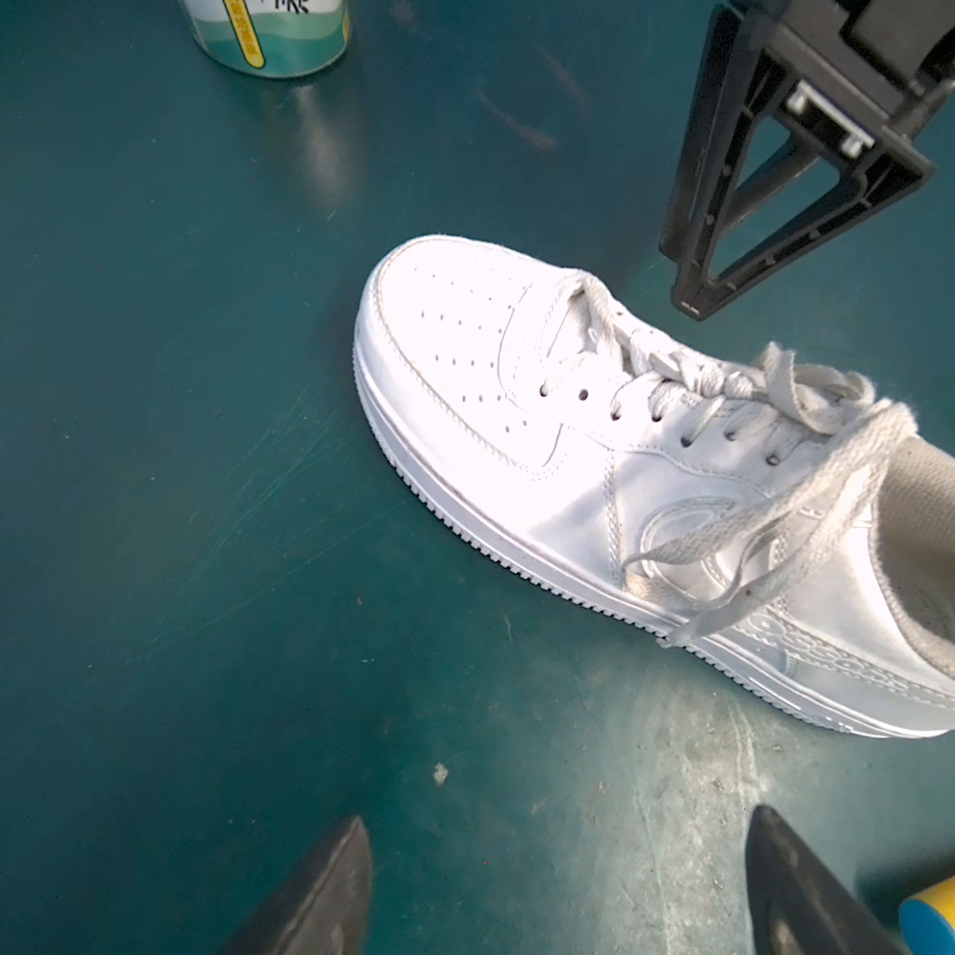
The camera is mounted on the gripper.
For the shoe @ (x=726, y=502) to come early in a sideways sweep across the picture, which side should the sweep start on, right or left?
right

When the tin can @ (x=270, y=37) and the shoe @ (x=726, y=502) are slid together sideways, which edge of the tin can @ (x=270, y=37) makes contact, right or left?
right

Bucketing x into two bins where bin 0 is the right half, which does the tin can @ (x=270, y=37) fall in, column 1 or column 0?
column 1

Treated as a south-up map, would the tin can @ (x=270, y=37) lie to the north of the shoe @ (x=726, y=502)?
no

